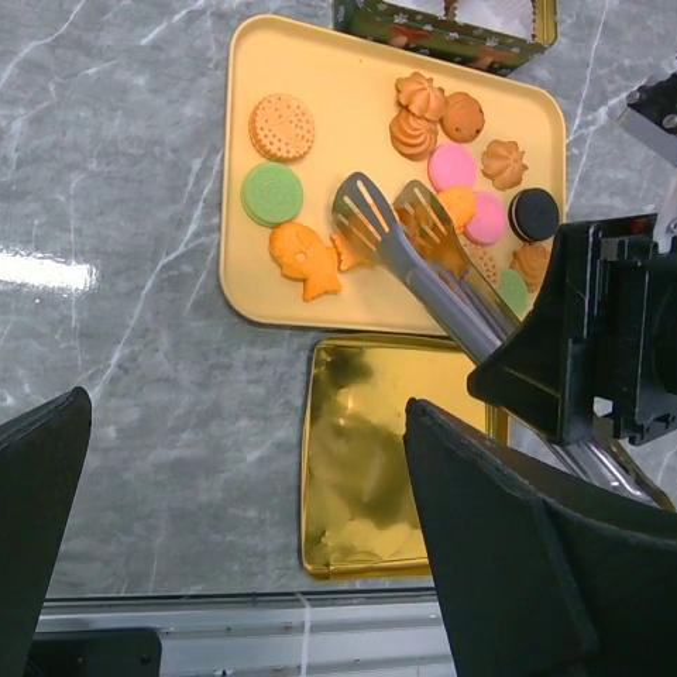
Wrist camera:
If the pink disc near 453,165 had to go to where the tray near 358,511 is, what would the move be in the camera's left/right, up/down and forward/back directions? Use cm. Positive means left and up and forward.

[+8.2, -26.8, -3.4]

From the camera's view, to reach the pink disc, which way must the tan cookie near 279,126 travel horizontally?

right

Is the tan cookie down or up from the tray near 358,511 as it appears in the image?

up

